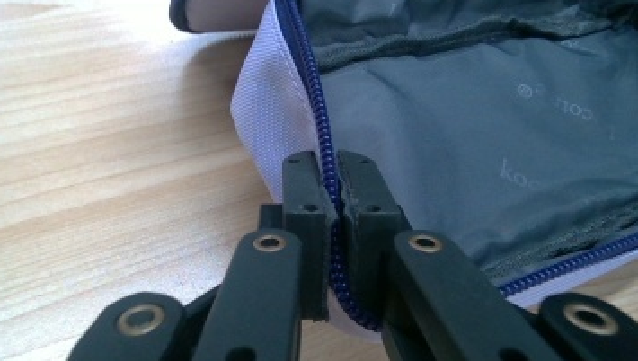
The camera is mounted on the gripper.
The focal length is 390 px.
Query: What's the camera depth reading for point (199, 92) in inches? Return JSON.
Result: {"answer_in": 7.7}
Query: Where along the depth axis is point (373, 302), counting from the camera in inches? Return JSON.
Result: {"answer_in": 3.3}
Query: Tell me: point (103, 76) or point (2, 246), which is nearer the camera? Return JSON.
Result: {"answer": "point (2, 246)"}
